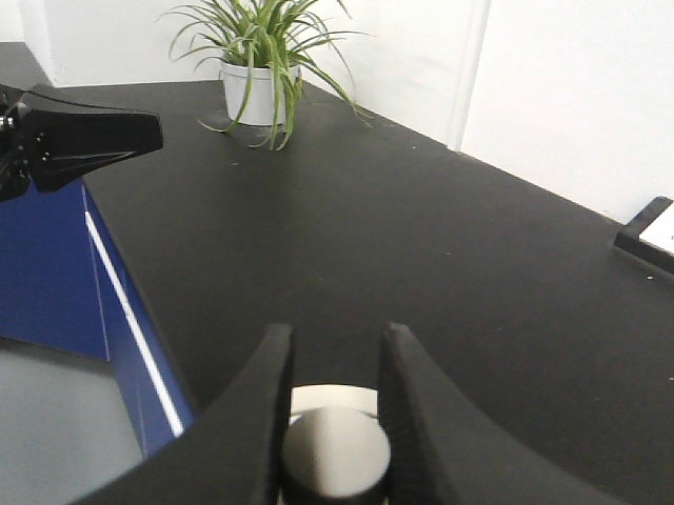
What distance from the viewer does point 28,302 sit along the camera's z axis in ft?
4.589

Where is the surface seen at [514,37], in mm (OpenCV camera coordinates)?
(324, -366, 961)

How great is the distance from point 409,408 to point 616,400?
0.529 metres

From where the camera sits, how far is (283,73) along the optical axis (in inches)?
41.25

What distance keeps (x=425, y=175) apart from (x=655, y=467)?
63.0 centimetres

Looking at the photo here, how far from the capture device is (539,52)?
36.54 inches

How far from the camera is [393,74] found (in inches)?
49.21

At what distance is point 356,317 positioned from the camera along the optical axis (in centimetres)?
59.6

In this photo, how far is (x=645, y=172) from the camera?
0.853 meters

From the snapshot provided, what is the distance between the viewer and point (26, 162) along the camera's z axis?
285 millimetres

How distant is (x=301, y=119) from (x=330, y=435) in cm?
118.0

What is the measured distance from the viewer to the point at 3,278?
53.57 inches

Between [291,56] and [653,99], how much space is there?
0.710 meters

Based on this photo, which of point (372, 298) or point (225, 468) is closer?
point (225, 468)

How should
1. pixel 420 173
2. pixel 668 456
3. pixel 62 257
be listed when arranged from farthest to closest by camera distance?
pixel 62 257 → pixel 420 173 → pixel 668 456

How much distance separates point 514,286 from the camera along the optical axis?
69.3cm

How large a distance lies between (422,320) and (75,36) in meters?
1.208

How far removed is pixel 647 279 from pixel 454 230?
274mm

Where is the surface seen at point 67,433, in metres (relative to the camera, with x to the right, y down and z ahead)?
(-0.672, 0.493, 1.303)

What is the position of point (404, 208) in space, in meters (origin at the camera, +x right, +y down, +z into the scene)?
(0.111, -0.045, 0.856)

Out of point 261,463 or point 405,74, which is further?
point 405,74

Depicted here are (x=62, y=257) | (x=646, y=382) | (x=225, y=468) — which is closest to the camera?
(x=225, y=468)
